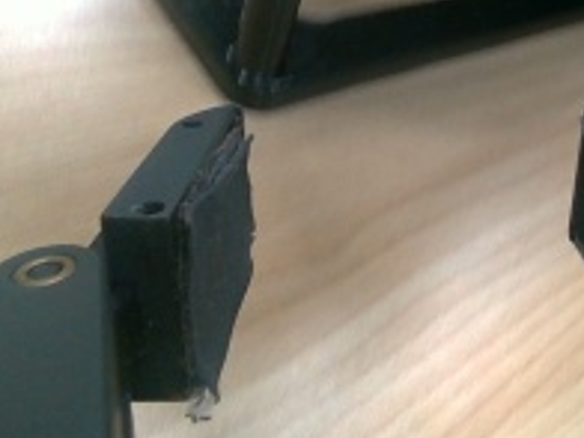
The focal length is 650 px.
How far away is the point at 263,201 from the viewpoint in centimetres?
20.2

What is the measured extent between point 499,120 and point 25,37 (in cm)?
17.5

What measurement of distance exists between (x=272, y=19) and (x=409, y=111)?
0.070 meters

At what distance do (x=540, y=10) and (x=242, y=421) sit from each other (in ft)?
0.766

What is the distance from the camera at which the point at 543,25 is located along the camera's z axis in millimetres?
289

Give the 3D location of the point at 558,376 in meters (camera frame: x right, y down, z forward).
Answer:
(0.080, 0.047, 0.189)

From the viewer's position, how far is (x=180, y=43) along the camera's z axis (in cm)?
23.3

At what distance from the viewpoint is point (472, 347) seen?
7.44 inches

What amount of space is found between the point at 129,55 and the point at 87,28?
18 millimetres

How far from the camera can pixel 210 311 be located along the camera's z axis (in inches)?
3.49

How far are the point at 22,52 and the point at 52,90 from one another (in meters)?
0.019

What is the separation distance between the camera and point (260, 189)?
0.204 m

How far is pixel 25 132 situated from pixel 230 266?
0.411 ft

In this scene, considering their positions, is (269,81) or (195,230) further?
(269,81)

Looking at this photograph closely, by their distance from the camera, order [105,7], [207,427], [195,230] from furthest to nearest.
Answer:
[105,7]
[207,427]
[195,230]

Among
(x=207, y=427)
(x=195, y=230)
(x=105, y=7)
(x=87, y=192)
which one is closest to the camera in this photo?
(x=195, y=230)

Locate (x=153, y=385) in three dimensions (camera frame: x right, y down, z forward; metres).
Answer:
(-0.017, 0.021, 0.085)

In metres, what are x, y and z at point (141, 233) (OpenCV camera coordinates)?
(-0.017, 0.002, 0.077)

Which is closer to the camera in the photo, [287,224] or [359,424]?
[359,424]

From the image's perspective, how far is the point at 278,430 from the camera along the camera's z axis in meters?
0.164

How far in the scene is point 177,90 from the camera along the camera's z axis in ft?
0.722

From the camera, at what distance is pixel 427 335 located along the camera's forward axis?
0.188m

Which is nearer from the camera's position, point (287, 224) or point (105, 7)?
point (287, 224)
